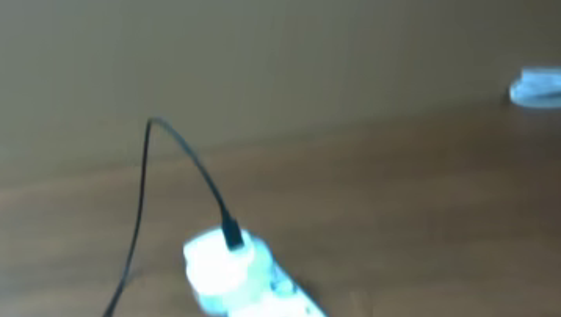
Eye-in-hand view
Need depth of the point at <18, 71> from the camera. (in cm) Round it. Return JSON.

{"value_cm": 62}

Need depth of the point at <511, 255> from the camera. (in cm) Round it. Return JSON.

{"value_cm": 45}

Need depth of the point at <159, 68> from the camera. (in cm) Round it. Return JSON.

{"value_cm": 63}

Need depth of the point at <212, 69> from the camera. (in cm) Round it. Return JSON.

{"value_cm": 64}

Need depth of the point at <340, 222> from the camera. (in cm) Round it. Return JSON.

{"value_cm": 52}

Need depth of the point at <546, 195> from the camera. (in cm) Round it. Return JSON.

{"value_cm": 52}

